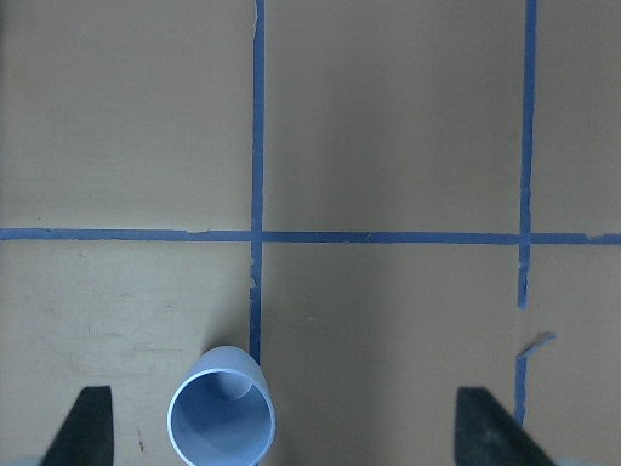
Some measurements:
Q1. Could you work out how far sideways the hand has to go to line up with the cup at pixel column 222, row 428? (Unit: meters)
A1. left 0.026 metres

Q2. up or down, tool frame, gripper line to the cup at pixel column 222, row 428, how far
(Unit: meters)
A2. down 0.168 metres

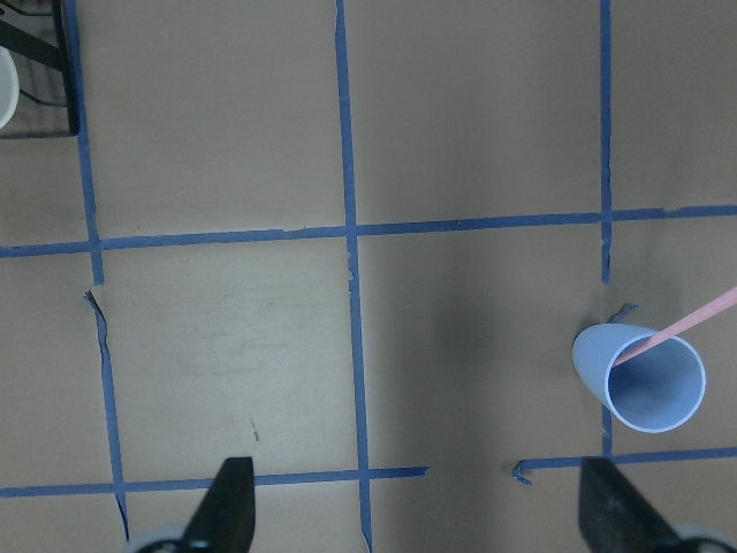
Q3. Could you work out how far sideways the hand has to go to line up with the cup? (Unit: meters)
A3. right 0.231 metres

